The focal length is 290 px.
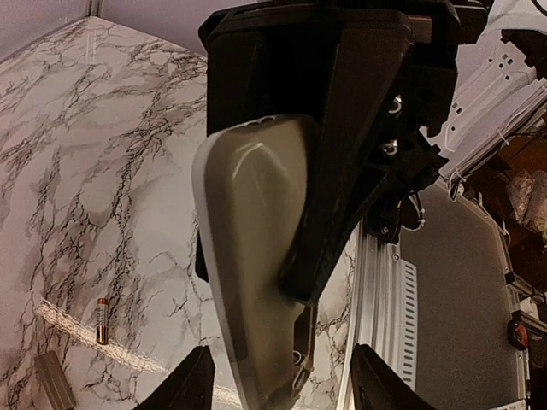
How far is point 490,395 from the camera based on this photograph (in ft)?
1.163

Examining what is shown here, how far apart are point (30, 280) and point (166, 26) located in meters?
0.578

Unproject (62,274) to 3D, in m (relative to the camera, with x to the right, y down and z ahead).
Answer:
(-0.215, 0.063, 0.228)

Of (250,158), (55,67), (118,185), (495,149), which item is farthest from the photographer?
(495,149)

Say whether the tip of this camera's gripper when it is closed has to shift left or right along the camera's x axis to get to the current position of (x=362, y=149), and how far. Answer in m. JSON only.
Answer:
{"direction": "right", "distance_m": 0.019}

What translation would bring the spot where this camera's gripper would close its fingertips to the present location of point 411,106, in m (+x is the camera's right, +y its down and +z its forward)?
(0.051, -0.094, 0.008)

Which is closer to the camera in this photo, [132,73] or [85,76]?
[85,76]

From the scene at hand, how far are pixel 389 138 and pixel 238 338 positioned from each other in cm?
8.2

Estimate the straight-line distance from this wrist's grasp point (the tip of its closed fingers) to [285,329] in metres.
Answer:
0.019

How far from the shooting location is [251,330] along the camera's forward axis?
74 millimetres

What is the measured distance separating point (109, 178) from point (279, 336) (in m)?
0.310

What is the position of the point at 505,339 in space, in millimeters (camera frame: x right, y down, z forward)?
(496, 281, 452)

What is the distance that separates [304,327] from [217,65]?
0.349 feet

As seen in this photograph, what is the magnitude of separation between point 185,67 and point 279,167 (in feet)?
1.727

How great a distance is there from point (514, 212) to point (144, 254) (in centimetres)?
196.5

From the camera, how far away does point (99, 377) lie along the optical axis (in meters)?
0.196

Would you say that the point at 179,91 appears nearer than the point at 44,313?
No

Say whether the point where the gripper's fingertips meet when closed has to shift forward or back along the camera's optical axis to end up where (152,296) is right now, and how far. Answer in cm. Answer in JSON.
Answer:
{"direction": "forward", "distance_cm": 16.7}

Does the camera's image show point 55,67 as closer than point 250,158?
No

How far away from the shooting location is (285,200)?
0.066 metres

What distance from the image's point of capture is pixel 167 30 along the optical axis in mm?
530

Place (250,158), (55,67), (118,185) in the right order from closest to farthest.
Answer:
(250,158)
(118,185)
(55,67)

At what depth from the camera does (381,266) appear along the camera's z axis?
41.0 centimetres

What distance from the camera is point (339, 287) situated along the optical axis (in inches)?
14.14

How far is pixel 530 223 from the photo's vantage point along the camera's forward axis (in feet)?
4.555

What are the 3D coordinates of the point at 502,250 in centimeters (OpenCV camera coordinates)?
(63.0, 11.2, 64.1)

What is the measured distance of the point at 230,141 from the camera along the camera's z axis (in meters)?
0.058
